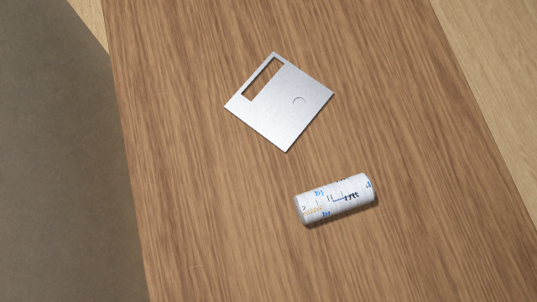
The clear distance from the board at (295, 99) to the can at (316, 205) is 87 mm.
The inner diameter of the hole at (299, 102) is 24 mm.
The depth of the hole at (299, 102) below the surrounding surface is 4 mm.
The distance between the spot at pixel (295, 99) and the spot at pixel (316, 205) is 223 mm.
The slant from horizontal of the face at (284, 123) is 0 deg.
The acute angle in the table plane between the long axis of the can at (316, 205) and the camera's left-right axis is 19 deg.
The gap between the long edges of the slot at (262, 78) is 27 mm.
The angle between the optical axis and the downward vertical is 18 deg.
